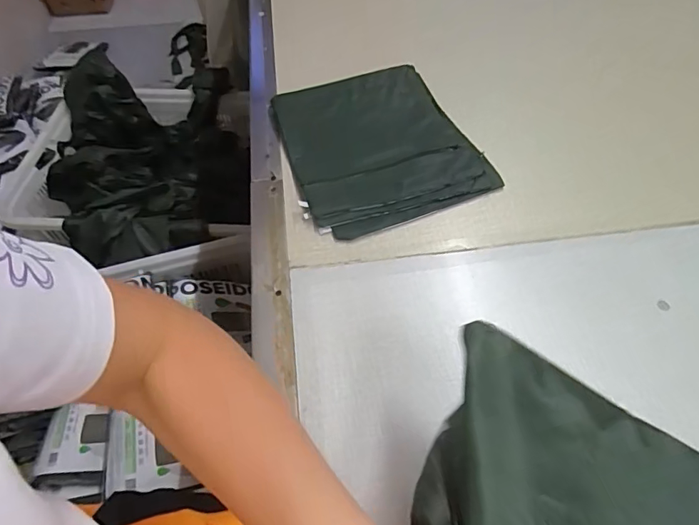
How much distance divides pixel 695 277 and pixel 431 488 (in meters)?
0.481

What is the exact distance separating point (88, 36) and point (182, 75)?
0.551 meters

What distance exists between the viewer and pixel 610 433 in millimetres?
332

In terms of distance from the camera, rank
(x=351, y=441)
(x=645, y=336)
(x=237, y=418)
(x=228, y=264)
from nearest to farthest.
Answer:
(x=237, y=418) < (x=351, y=441) < (x=645, y=336) < (x=228, y=264)

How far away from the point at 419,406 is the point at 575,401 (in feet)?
0.636

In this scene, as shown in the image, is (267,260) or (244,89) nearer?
(267,260)

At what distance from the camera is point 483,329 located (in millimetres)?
396

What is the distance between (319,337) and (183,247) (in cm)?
71.4

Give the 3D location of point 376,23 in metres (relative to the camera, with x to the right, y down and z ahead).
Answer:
(0.078, -0.679, 1.335)

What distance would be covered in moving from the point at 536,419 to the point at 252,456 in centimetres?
20.6

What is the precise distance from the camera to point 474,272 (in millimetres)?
613

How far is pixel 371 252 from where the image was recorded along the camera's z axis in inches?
24.95

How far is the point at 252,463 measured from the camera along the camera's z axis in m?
0.271

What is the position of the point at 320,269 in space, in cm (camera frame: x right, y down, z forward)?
(-3.8, 1.0, 61.9)

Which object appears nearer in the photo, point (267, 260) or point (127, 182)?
point (267, 260)

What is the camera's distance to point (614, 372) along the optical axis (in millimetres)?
553

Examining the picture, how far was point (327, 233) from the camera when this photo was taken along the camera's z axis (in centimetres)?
65.3

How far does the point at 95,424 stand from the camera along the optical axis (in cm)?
95.1

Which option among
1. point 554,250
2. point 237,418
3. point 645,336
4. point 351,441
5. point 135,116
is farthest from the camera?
point 135,116

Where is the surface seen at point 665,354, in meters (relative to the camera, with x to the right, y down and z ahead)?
(0.374, 0.110, 0.556)

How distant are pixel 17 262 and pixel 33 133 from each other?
1.816 m

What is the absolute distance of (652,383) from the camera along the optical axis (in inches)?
21.35

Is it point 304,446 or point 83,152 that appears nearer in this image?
point 304,446
